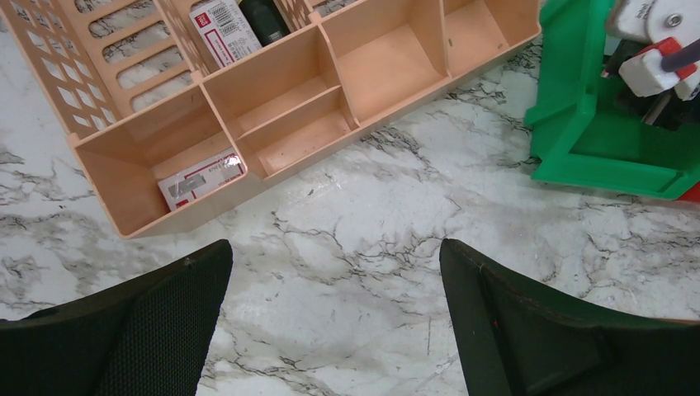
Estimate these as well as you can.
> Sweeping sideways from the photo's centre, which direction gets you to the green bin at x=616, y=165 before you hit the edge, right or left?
right
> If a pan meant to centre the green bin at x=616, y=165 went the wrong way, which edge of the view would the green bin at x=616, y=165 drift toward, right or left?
right
